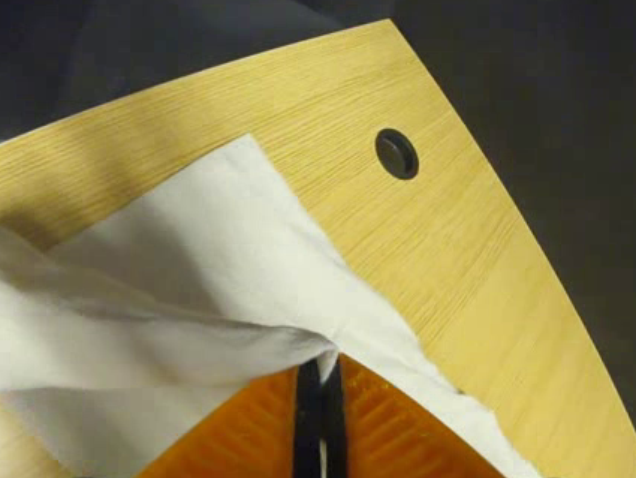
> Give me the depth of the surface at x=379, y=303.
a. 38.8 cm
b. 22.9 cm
a
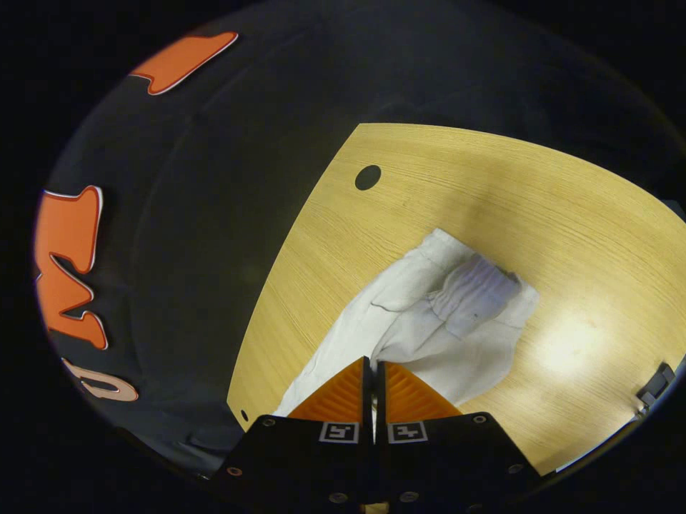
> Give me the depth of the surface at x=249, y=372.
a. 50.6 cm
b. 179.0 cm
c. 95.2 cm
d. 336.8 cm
a
